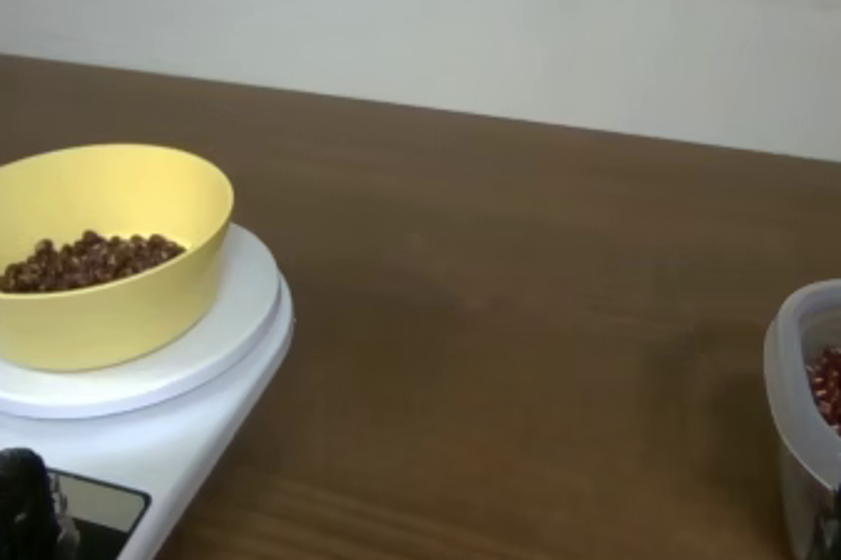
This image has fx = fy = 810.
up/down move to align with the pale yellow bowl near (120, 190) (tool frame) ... Down: 8.1 centimeters
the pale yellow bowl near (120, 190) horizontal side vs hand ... Left
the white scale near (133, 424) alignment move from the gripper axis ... Left: 12.1 centimeters, then down: 13.2 centimeters
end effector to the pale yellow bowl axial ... 27.3 centimeters
